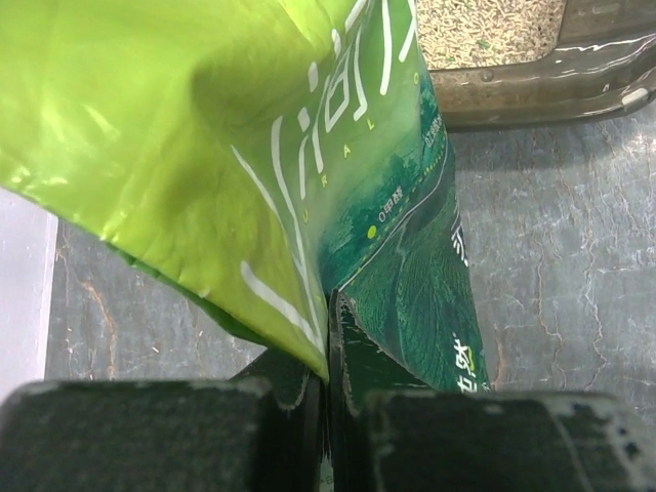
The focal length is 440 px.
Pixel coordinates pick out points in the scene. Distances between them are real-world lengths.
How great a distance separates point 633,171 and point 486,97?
0.124m

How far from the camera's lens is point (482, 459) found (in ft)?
0.099

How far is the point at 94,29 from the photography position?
0.066m

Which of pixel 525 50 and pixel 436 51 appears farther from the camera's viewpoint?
pixel 436 51

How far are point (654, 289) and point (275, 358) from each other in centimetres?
30.0

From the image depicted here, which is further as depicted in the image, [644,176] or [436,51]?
[436,51]

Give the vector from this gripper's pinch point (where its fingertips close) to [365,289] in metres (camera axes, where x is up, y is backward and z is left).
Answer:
(0.003, -0.016, -0.014)

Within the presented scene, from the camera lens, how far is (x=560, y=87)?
0.795 feet

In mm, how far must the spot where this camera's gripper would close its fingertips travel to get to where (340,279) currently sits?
9

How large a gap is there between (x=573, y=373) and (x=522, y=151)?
16.3 cm

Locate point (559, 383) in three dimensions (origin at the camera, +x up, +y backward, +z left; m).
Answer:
(-0.098, -0.309, -0.164)

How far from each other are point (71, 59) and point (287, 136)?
0.050 meters

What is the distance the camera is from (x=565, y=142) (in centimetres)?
31.2

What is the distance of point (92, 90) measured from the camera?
63mm

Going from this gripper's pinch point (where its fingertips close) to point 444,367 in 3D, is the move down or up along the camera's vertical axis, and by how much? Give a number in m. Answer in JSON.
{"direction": "down", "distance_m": 0.034}

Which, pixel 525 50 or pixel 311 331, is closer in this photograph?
pixel 311 331

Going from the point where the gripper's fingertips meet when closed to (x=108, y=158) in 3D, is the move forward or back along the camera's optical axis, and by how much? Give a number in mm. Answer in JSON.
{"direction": "back", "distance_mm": 87}

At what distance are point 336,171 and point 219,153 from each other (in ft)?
0.213

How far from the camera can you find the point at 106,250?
0.510 metres

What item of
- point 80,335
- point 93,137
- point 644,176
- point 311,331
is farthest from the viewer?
point 80,335

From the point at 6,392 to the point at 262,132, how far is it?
1.970ft

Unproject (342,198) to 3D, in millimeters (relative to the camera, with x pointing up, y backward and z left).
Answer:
(16, -146, -5)

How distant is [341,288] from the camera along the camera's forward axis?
14.9 centimetres

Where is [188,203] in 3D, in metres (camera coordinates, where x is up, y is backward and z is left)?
(0.007, -0.070, 0.022)

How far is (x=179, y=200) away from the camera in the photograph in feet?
0.224

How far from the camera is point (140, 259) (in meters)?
0.063

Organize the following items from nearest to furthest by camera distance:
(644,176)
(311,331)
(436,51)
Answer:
(311,331) → (644,176) → (436,51)
